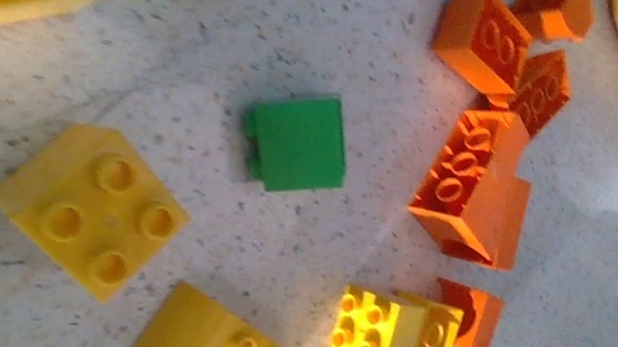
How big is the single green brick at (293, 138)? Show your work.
True size ≈ 3.2 cm
Endpoints: (290, 98), (297, 189)
Apparent size = √((297 − 290)² + (189 − 98)²) = 91 px
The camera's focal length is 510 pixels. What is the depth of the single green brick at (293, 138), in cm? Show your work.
Distance from the camera = focal length × true size ÷ apparent size = 510 × 3.2 ÷ 91 = 17.9 cm
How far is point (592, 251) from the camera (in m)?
0.407
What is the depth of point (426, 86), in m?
0.248
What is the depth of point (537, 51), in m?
0.307
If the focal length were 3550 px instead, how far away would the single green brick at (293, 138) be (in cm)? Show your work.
Distance from the camera = focal length × true size ÷ apparent size = 3550 × 3.2 ÷ 91 = 124.8 cm
